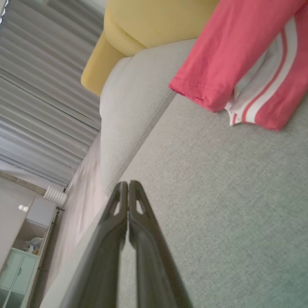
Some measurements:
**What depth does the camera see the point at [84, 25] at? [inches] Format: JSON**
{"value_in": 120.6}

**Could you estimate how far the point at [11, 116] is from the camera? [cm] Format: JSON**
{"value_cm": 327.7}

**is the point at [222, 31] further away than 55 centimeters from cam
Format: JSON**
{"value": false}

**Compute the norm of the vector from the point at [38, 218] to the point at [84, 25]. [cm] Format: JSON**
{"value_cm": 279.8}

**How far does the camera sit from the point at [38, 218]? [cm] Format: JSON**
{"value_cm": 252.9}

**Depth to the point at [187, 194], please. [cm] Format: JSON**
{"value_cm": 22.2}

